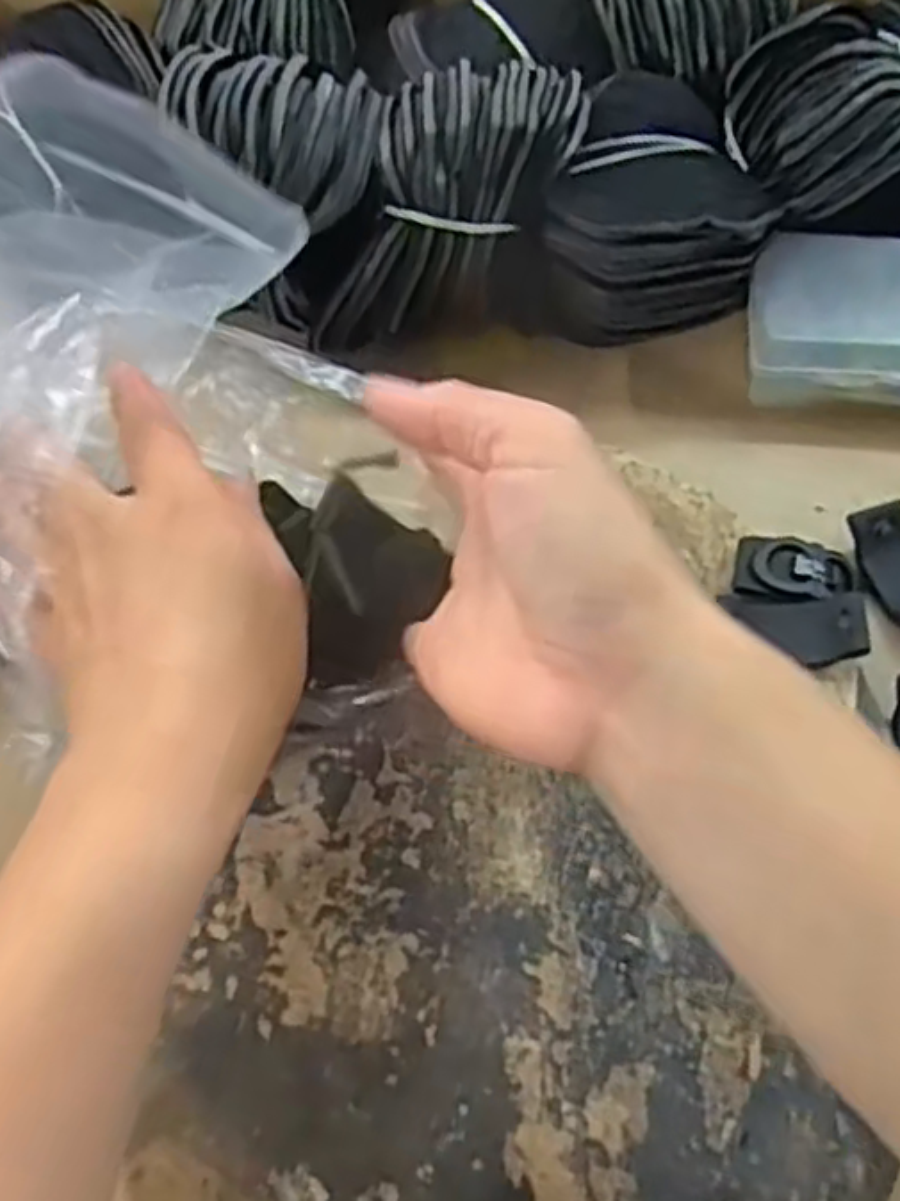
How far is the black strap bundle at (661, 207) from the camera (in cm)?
50.4
